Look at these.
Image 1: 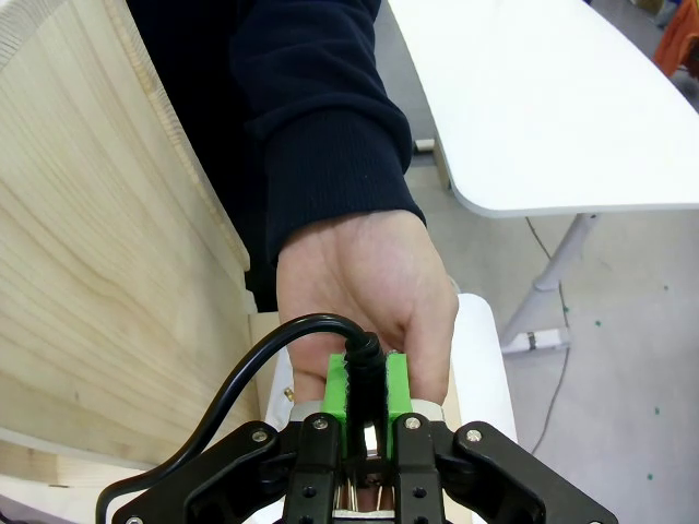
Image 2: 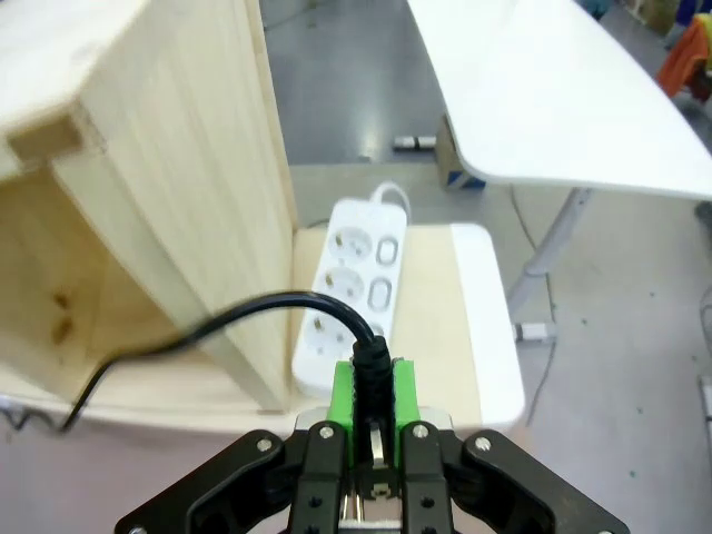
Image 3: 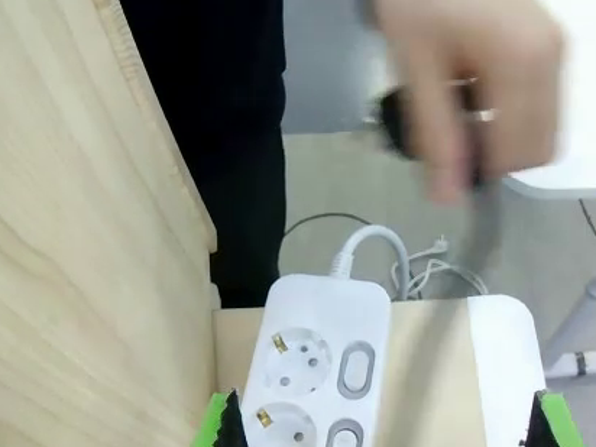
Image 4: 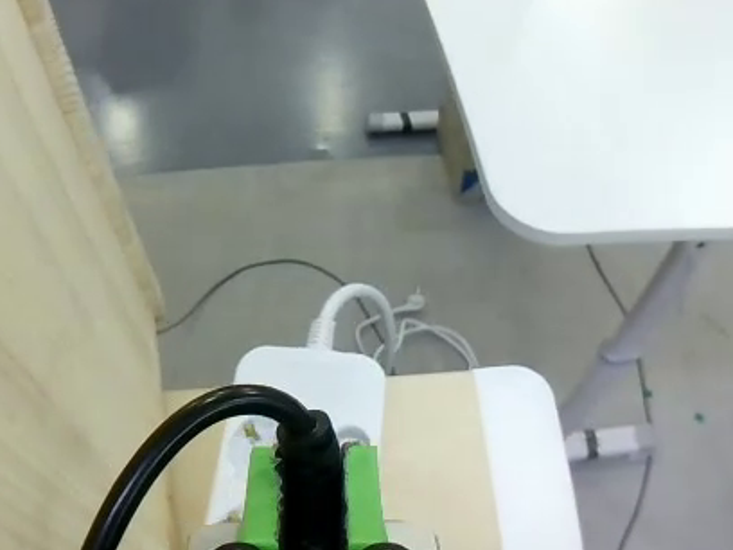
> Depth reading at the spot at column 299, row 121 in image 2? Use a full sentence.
The spot at column 299, row 121 in image 2 sits 195.1cm from the camera.
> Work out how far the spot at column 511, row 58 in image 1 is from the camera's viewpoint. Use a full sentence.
The camera sees the spot at column 511, row 58 in image 1 at a depth of 62.1cm.
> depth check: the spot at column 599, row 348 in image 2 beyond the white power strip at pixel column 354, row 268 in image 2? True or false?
true
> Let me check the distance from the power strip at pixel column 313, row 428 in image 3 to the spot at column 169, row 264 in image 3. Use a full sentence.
The estimated distance from the spot at column 169, row 264 in image 3 to the power strip at pixel column 313, row 428 in image 3 is 11.1cm.
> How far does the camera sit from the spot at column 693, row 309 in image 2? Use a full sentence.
The camera is separated from the spot at column 693, row 309 in image 2 by 137.8cm.
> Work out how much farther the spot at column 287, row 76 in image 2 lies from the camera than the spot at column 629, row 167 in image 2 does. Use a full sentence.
Depth-wise, the spot at column 287, row 76 in image 2 exceeds the spot at column 629, row 167 in image 2 by 163.4cm.
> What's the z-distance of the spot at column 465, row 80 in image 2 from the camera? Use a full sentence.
Relative to the camera, the spot at column 465, row 80 in image 2 sits at a depth of 65.3cm.
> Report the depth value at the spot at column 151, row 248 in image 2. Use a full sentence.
Judging by eye, the spot at column 151, row 248 in image 2 is 11.9cm from the camera.
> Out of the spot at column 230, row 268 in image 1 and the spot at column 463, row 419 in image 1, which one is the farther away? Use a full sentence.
Of the spot at column 230, row 268 in image 1 and the spot at column 463, row 419 in image 1, the one sitting further away is the spot at column 230, row 268 in image 1.
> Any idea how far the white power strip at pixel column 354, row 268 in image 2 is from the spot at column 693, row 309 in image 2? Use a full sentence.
Measured in 3D, the distance from the white power strip at pixel column 354, row 268 in image 2 to the spot at column 693, row 309 in image 2 is 187.1cm.
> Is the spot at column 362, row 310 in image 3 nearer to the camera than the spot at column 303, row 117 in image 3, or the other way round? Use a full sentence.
Of the spot at column 303, row 117 in image 3 and the spot at column 362, row 310 in image 3, the one in front from the camera's view is the spot at column 362, row 310 in image 3.
